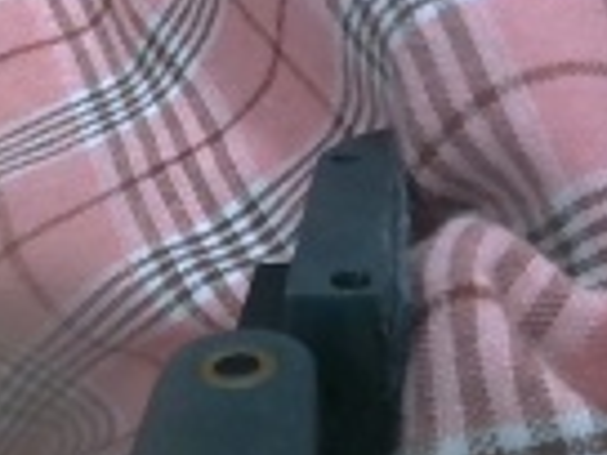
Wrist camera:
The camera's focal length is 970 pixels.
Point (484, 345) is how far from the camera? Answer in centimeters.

8.1 cm

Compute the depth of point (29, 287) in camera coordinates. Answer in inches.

5.5 in

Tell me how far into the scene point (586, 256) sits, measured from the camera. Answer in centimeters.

8.9 cm

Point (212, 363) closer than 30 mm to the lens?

No

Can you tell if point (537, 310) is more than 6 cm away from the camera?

Yes

